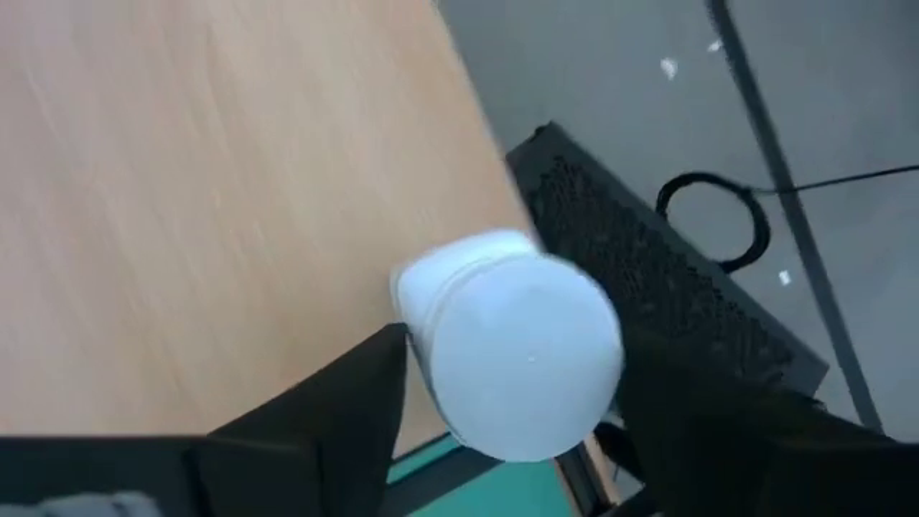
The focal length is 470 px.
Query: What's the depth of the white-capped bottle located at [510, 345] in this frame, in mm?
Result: About 92 millimeters from the camera.
